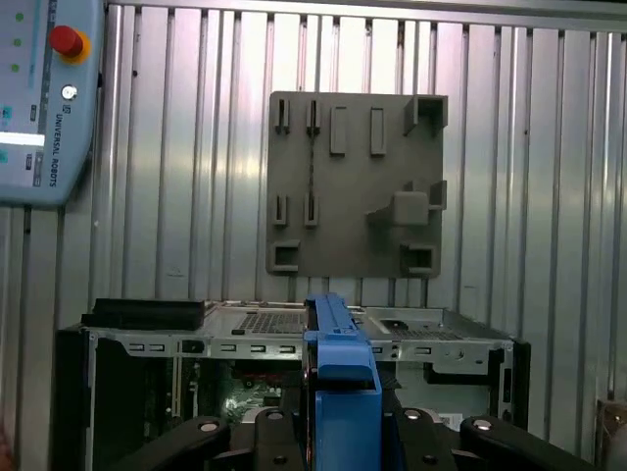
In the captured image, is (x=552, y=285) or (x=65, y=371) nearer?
(x=65, y=371)

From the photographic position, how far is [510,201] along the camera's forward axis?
1.556 feet

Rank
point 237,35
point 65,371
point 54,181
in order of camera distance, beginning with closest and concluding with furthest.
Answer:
1. point 65,371
2. point 54,181
3. point 237,35

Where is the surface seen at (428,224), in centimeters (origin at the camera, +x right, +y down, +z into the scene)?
(14.0, -1.9, 46.4)

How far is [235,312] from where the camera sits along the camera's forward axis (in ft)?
1.276

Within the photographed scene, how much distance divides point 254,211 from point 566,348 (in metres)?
0.418

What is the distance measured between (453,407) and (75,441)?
0.290 m

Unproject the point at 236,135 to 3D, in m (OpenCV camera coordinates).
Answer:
(-0.090, -0.125, 0.467)

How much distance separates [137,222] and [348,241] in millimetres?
252

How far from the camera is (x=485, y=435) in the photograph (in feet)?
0.342

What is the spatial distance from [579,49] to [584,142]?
116 mm

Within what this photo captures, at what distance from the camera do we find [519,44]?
0.476m

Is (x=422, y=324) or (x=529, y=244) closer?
(x=422, y=324)

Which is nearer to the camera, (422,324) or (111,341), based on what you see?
(111,341)

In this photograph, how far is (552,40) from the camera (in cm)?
47.7

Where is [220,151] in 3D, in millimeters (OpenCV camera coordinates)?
(-108, -106, 466)

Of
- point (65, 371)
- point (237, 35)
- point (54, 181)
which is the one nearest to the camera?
point (65, 371)

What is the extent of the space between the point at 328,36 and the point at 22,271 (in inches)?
18.28

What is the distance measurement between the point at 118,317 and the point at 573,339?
1.670 ft

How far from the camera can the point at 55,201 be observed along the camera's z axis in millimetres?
425

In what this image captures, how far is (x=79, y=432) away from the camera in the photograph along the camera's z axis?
28.8 cm

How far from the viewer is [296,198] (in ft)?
1.501

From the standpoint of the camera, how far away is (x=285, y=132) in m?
0.459
